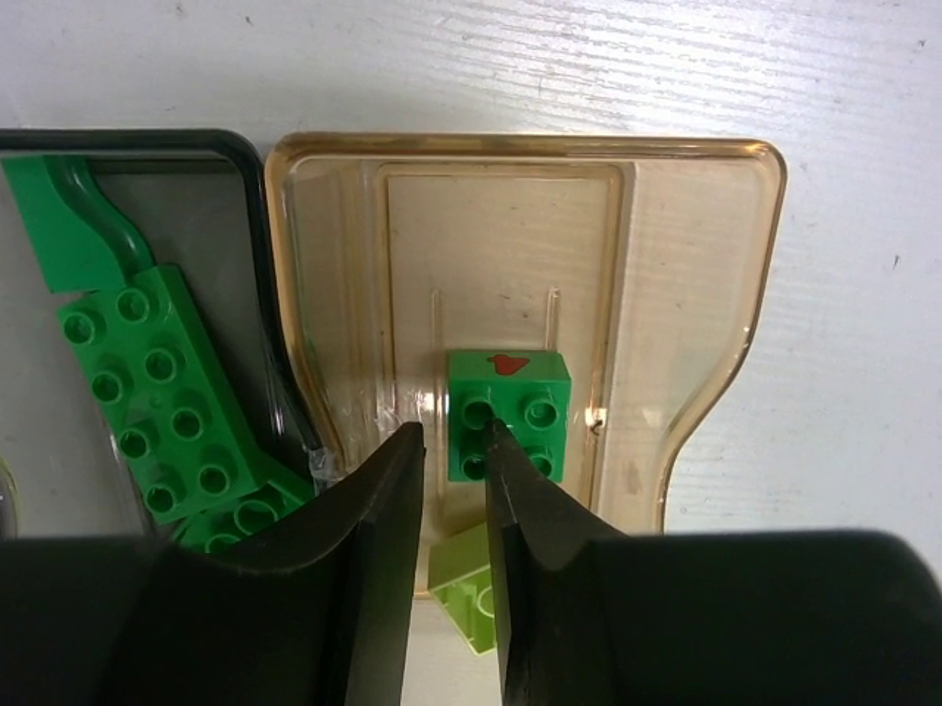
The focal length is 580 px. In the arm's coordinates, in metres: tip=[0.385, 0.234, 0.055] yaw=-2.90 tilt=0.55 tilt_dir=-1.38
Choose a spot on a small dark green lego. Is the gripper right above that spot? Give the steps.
Small dark green lego: at (521, 389)
Going straight down, the gripper lands at: (453, 430)
Offset right in the picture: about 0.017 m
Offset up in the picture: about 0.011 m
Picture right, in the arm's axes = (cos(yaw), sin(yaw)) = (cos(-2.90), sin(-2.90)) = (-0.971, -0.239)
Picture up, in the arm's axes = (-sin(yaw), cos(yaw)) = (0.239, -0.971)
Move = offset right * picture right + offset up * picture up = 0.017 * (-0.971, -0.239) + 0.011 * (0.239, -0.971) = (-0.014, -0.015) m
Target = tip + move = (0.385, 0.234) + (-0.014, -0.015) = (0.371, 0.219) m
Length of the move = sqrt((-0.014)^2 + (-0.015)^2) = 0.021 m
Lined up (within 0.02 m)? 0.021 >= 0.02, so no
